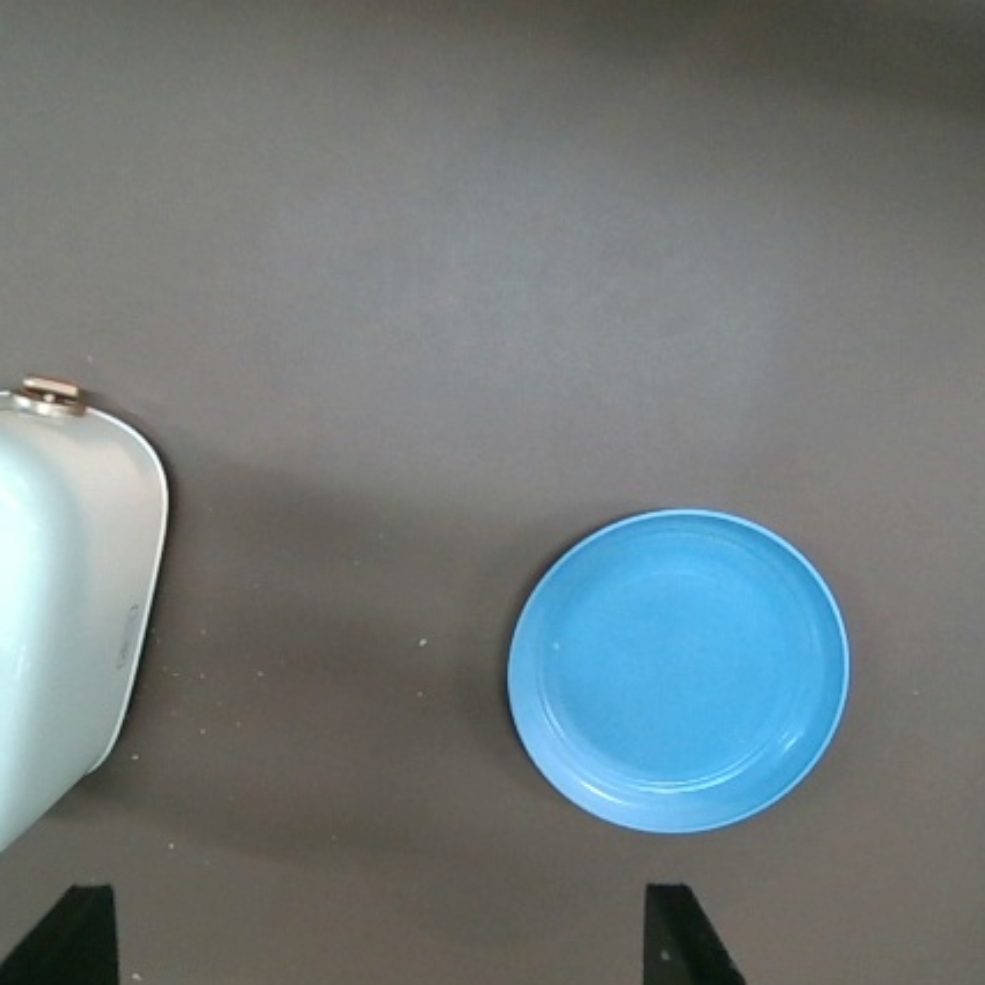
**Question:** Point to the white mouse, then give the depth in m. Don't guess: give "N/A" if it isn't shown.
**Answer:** N/A

**Question:** Check whether the camera can see a blue plate. Write 1 for yes and 0 for no.
**Answer:** 1

